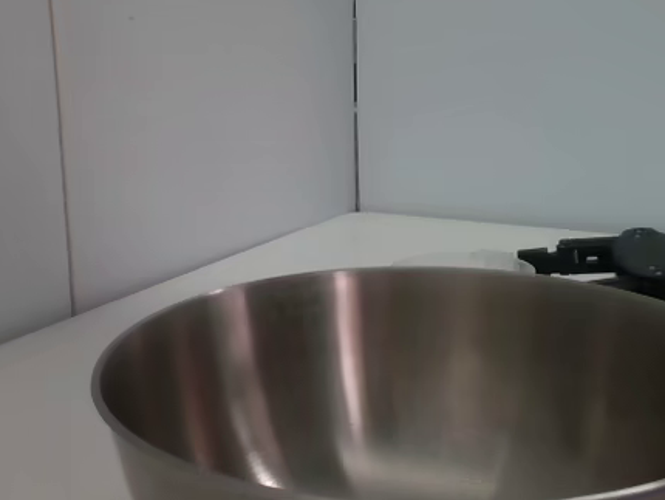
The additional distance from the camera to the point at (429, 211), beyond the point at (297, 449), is 0.548 m.
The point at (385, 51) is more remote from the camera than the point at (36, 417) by 0.443 m.
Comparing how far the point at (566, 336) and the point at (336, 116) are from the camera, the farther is the point at (336, 116).
